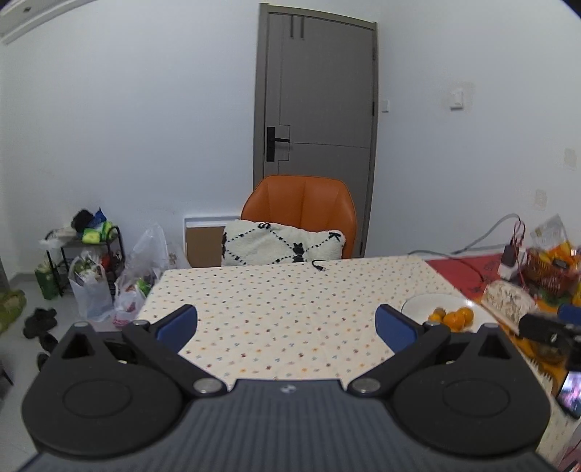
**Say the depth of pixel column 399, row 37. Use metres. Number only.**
1.30

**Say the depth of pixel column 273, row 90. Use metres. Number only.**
1.61

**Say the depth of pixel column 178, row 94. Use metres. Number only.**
1.50

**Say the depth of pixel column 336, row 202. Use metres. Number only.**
1.09

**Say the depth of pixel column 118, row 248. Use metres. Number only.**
1.74

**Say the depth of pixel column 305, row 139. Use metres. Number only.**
1.77

